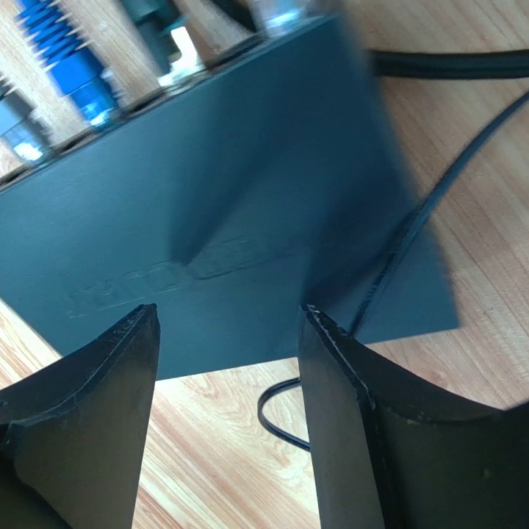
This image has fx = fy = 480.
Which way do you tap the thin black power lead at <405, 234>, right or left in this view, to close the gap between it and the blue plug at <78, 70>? left
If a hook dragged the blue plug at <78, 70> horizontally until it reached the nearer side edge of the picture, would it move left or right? left
